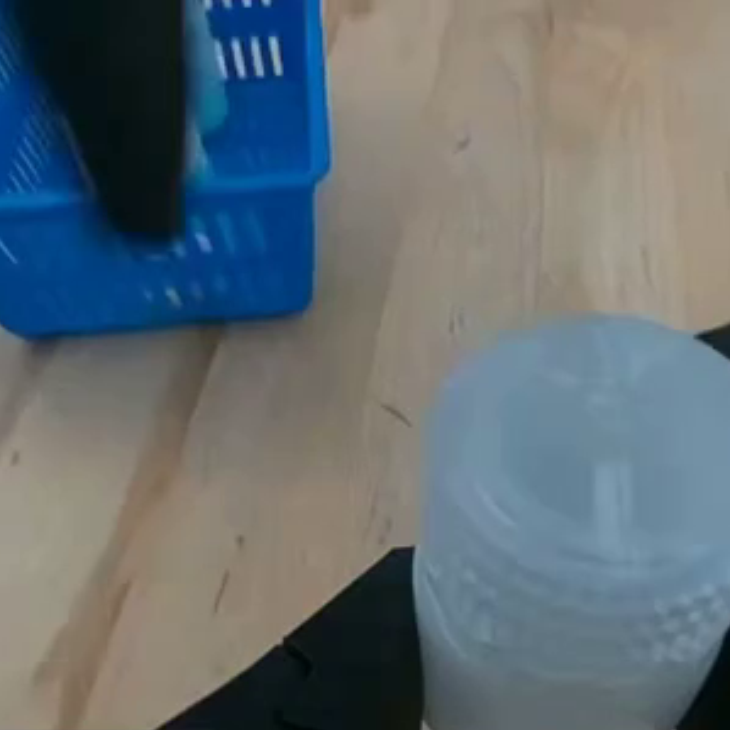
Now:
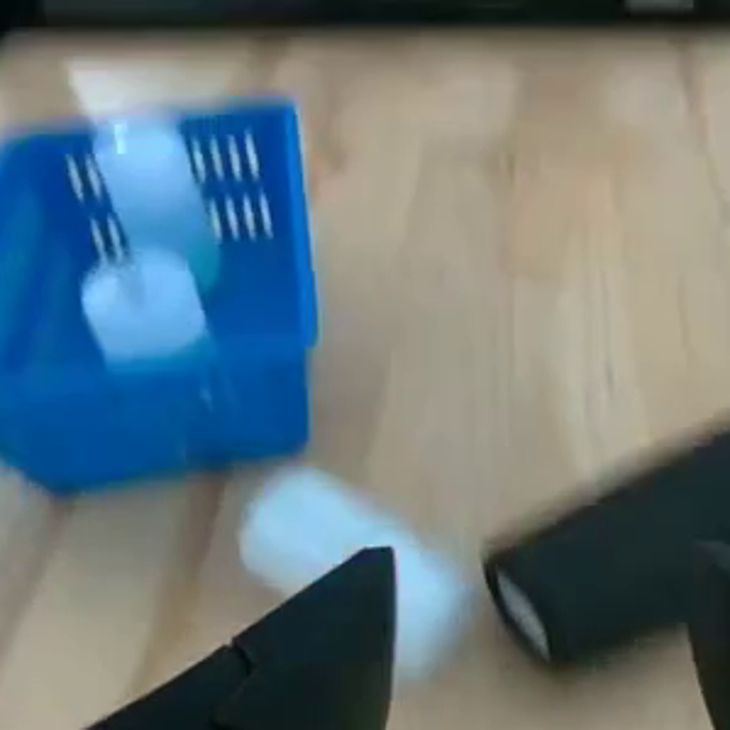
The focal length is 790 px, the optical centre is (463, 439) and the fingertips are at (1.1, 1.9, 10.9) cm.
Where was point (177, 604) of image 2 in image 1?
[160, 464]
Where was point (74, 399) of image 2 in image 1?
[43, 226]
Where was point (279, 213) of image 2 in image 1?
[291, 42]
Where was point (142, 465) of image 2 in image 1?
[124, 311]
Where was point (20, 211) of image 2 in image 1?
out of view
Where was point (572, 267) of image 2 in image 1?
[611, 137]
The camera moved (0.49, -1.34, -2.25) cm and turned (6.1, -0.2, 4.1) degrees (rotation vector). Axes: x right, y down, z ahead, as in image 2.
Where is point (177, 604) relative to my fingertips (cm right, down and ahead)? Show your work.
Same point in image 1: (160, 464)
Lens distortion: small
With the camera's turn undone = (160, 464) rotated by (-6.1, 0.2, -4.1) degrees = (166, 570)
Shift in y = 570 - 604 = -34 px
Pixels from centre = 570 - 439 = 131 px
Depth = (focal length * move down - pixels from centre * move ahead) / shift = (790 * (-1.34) - 131 * (-2.25)) / (-34) = (-1058.6 - (-294.75)) / (-34) = -763.85 / (-34) = 22.5 cm
Right of the camera = (x - centre x) * depth / focal length = (177 - 463) * 22.5 / 790 = -8.1 cm
Down from the camera = (y - centre y) * depth / focal length = (604 - 439) * 22.5 / 790 = 4.7 cm
From the fingertips = (right, down, depth) - fingertips = (-8.1, 4.7, 22.5) - (1.1, 1.9, 10.9) = (-9.2, 2.8, 11.6) cm
Between the fingers? no
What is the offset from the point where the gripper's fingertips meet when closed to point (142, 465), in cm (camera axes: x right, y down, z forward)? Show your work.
Same point in image 1: (124, 311)
Lens distortion: small
With the camera's turn undone = (124, 311) rotated by (-6.1, 0.2, -4.1) degrees = (125, 420)
Shift in y = 420 - 465 = -45 px
Pixels from centre = 420 - 439 = -19 px
Depth = (focal length * move down - pixels from centre * move ahead) / shift = (790 * (-1.34) - (-19) * (-2.25)) / (-45) = (-1058.6 - 42.75) / (-45) = -1101.35 / (-45) = 24.5 cm
Right of the camera = (x - centre x) * depth / focal length = (142 - 463) * 24.5 / 790 = -10.0 cm
Down from the camera = (y - centre y) * depth / focal length = (465 - 439) * 24.5 / 790 = 0.8 cm
From the fingertips = (right, down, depth) - fingertips = (-10.0, 0.8, 24.5) - (1.1, 1.9, 10.9) = (-11.1, -1.1, 13.6) cm
Between the fingers? no
